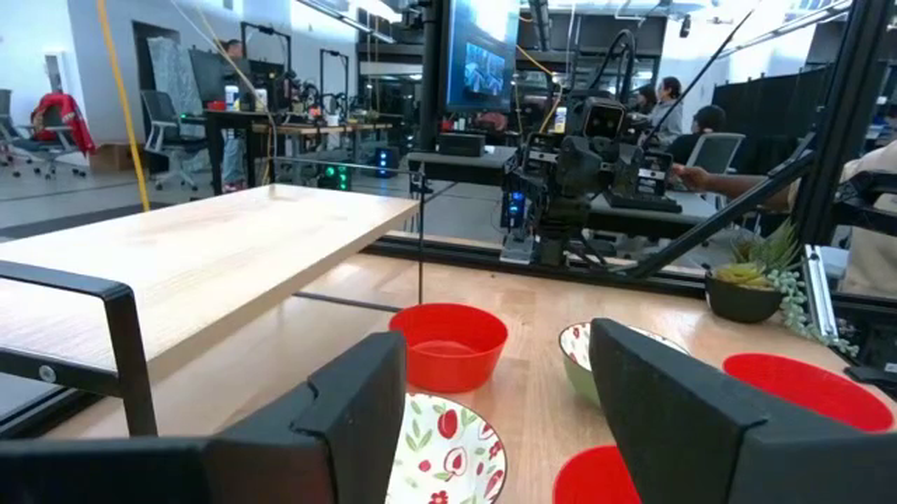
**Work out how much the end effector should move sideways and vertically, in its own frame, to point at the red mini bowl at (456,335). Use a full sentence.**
The sideways and vertical offset from the gripper's axis to the red mini bowl at (456,335) is 0.7 centimetres left and 19.4 centimetres down.

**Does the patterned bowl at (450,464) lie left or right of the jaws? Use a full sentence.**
From the hand's current position, the patterned bowl at (450,464) is to the left.

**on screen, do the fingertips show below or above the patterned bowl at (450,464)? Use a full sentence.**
In the photo, the fingertips are above the patterned bowl at (450,464).

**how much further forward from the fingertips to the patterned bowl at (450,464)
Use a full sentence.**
The gripper's remaining advance to be level with the patterned bowl at (450,464) is 14.5 centimetres.

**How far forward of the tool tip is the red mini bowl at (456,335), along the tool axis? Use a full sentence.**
The approach depth from the fingertips to the red mini bowl at (456,335) is about 33.9 centimetres.

